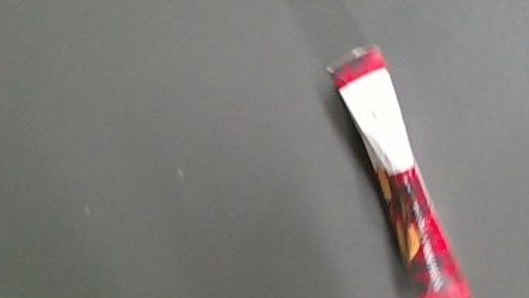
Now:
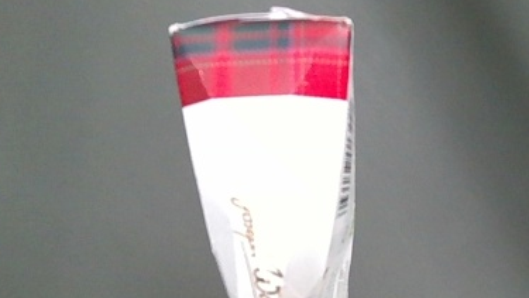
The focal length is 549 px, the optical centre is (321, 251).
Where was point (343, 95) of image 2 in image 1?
moved
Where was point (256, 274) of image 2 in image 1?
moved
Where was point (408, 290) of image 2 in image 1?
out of view
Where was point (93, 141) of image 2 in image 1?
[363, 200]
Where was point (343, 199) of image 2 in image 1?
moved
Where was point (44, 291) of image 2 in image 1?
out of view
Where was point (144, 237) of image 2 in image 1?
out of view
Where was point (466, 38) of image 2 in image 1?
out of view
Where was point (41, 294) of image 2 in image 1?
out of view
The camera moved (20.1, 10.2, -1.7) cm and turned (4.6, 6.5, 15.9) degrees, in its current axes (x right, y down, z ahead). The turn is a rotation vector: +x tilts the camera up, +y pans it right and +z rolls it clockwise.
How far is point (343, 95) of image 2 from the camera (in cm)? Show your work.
In image 1: it moved, so can't triangulate
Estimated depth ≈ 12.7 cm
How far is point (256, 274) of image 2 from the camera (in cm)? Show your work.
In image 1: it moved, so can't triangulate
Estimated depth ≈ 12.7 cm
